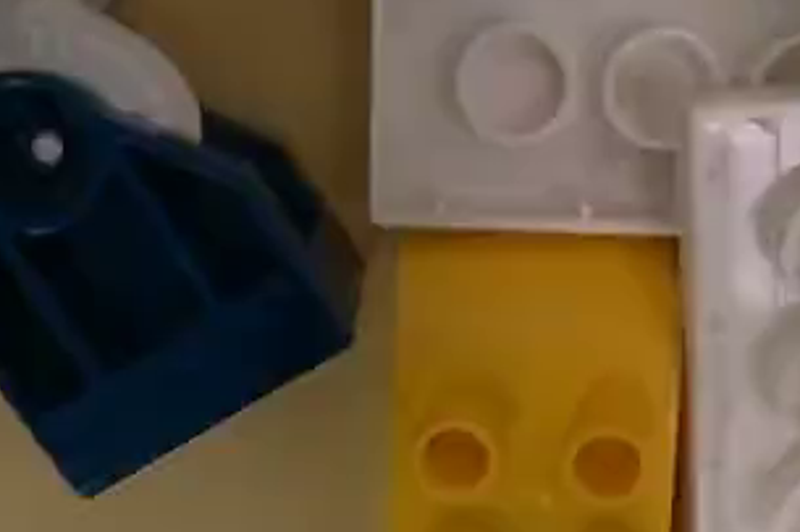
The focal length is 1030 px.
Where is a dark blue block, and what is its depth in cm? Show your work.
Pixel: (148, 297)
Opposite edges: (25, 71), (227, 414)
Size in the image = √((227 − 25)² + (414 − 71)²) = 398 px
Physical size ≈ 3.7 cm
Distance = focal length × physical size / size in the image = 1030 × 3.7 / 398 = 9.6 cm
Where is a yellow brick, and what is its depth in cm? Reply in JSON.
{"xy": [533, 473], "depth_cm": 11.4}
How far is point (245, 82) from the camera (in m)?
0.124
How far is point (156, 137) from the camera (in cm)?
9.5
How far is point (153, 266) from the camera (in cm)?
9.7
